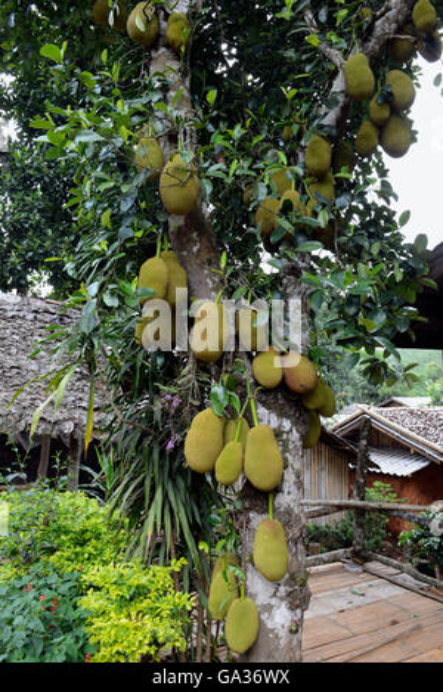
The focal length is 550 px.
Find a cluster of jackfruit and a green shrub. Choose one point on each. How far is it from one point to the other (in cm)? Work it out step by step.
Cluster of jackfruit: pixel (299, 385), depth ≈ 301.9 cm
Green shrub: pixel (135, 611), depth ≈ 349.8 cm
Offset in the image plane ≈ 175.9 cm
Depth offset = 349.8 - 301.9 = 47.9 cm
Straight-line distance = sqrt(offset in the image plane^2 + depth offset^2) = sqrt(175.9^2 + 47.9^2) = 182.3 cm
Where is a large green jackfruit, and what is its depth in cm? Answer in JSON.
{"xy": [263, 459], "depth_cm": 290.6}
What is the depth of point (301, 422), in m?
3.21
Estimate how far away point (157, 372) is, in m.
4.61
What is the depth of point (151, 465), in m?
4.61
